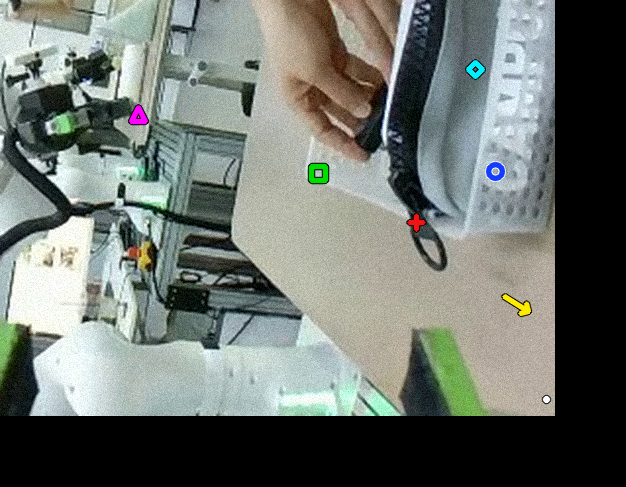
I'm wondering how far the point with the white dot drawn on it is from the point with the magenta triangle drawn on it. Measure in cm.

216.2 cm

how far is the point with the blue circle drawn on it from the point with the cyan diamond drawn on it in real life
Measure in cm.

7.4 cm

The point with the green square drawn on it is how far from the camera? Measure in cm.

66.9 cm

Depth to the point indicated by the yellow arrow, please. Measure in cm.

46.7 cm

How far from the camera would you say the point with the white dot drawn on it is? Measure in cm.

43.3 cm

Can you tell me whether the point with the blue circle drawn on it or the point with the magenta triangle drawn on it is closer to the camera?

The point with the blue circle drawn on it

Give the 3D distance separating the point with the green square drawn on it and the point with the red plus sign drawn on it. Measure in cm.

20.6 cm

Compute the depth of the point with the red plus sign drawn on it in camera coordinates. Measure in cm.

47.5 cm

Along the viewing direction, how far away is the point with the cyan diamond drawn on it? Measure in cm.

45.9 cm

